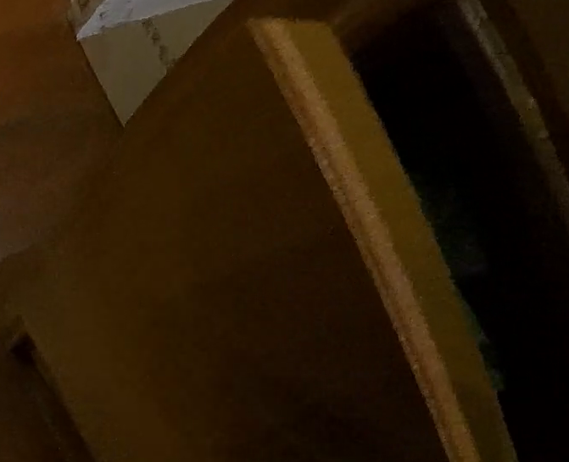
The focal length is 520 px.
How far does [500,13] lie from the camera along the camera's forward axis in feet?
0.315

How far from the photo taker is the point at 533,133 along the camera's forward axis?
0.099 meters

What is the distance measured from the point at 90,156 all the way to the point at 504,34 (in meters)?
0.440

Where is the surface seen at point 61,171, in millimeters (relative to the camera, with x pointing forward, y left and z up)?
(451, 203, 63)

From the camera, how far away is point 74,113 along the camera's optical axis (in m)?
0.477

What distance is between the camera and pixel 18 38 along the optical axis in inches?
18.08

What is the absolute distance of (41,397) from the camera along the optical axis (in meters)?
0.375

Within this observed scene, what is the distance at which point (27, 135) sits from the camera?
1.440ft

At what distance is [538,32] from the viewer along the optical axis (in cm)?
9.1

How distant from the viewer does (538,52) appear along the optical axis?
93 millimetres

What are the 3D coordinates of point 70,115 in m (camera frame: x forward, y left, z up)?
(0.474, 0.204, 0.121)

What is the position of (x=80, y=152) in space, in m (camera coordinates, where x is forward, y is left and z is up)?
(0.469, 0.191, 0.082)

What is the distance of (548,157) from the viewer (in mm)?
98

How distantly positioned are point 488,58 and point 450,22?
0.47 inches
